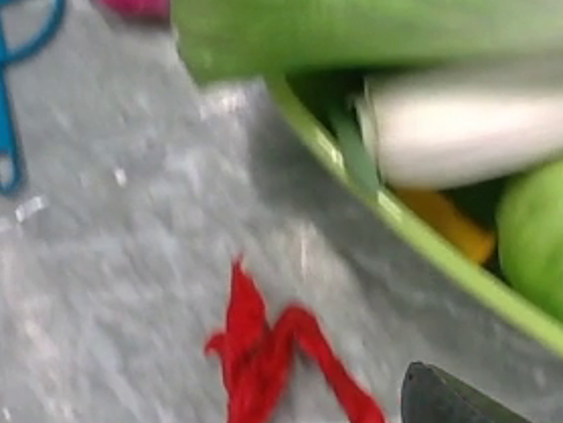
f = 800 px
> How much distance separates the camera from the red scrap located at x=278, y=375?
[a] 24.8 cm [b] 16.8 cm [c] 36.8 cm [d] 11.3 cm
c
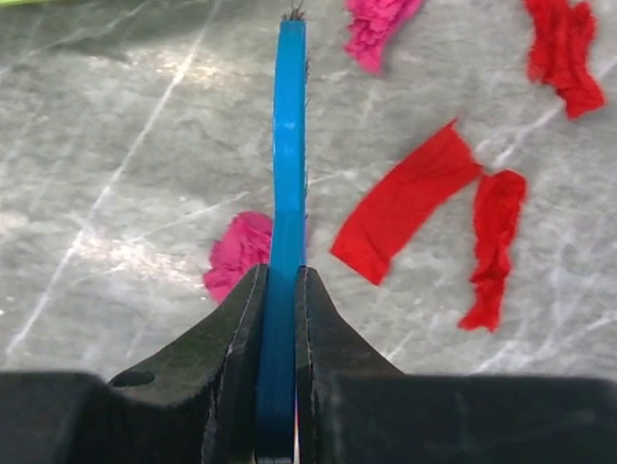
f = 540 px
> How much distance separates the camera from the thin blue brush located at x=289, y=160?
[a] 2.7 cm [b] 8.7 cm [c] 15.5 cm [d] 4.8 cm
c
